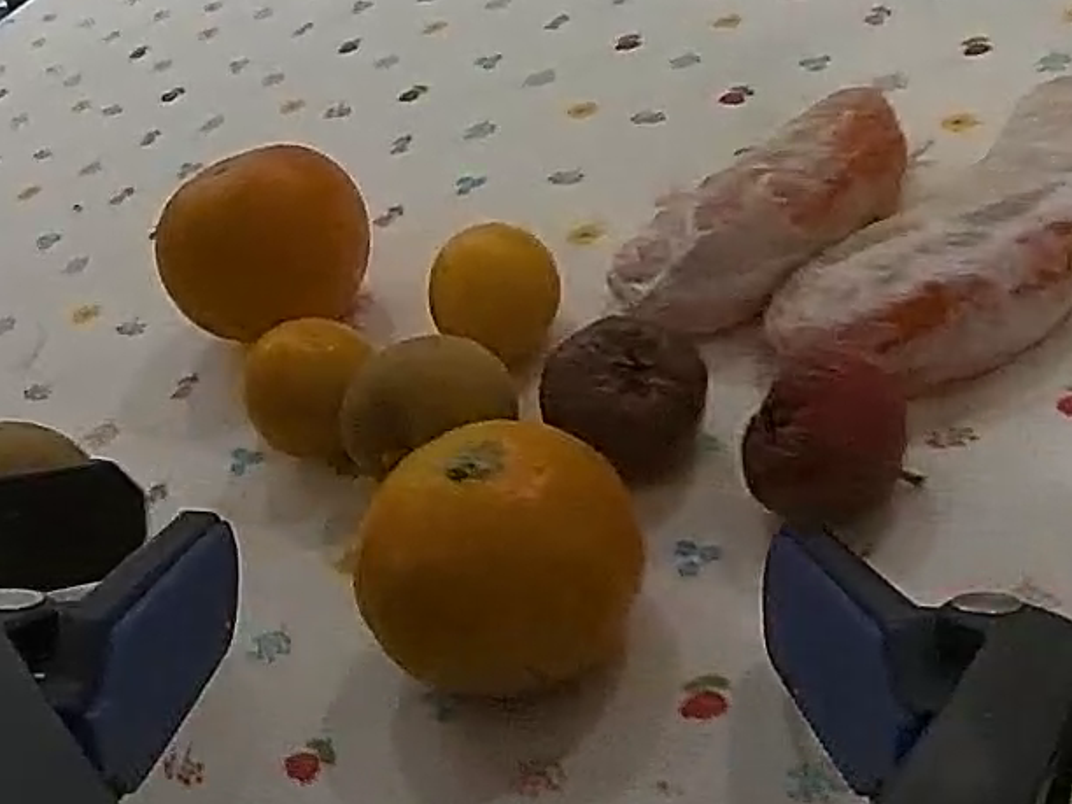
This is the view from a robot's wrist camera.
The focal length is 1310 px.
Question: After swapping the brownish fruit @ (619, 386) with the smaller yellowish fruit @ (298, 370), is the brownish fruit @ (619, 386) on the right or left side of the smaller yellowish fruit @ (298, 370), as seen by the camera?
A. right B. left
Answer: B

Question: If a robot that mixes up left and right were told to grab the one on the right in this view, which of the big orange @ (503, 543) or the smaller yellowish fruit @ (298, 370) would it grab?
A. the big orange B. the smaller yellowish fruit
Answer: B

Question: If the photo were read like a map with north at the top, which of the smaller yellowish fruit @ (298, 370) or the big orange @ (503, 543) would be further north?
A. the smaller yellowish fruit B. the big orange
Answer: A

